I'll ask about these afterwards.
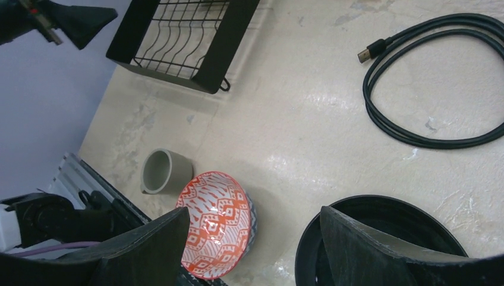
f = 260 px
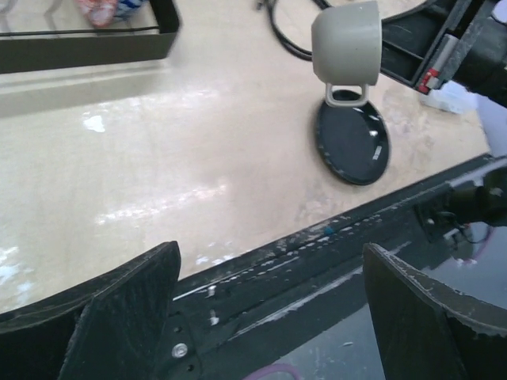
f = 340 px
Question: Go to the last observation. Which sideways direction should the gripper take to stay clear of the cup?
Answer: left

